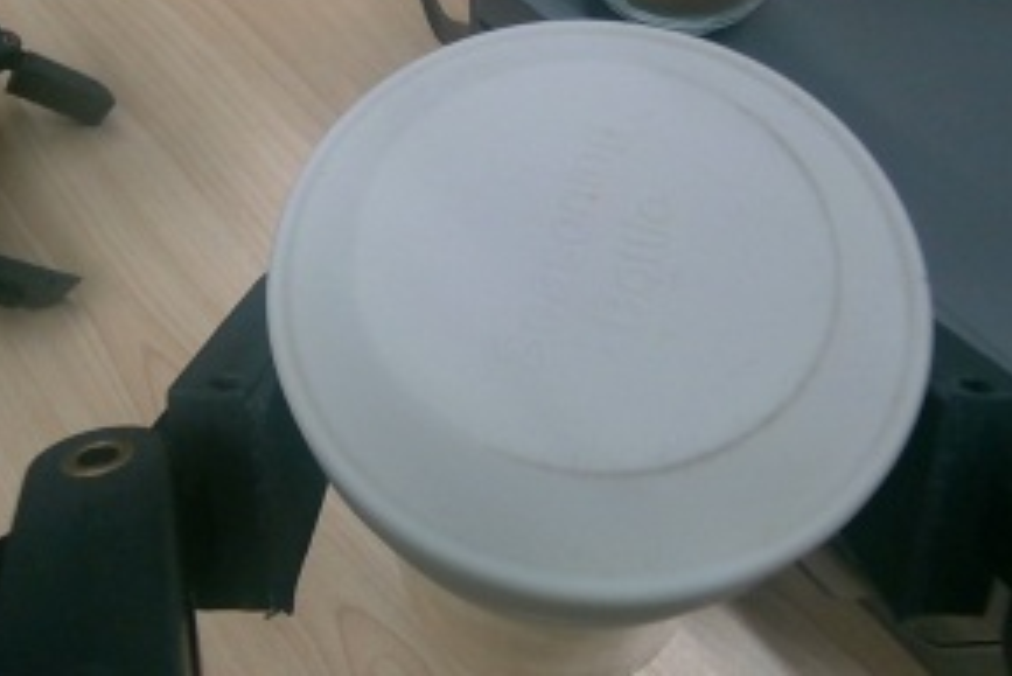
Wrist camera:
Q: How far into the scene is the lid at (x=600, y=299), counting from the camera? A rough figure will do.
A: Somewhere near 0.07 metres.
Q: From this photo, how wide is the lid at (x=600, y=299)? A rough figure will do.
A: Roughly 0.06 metres.
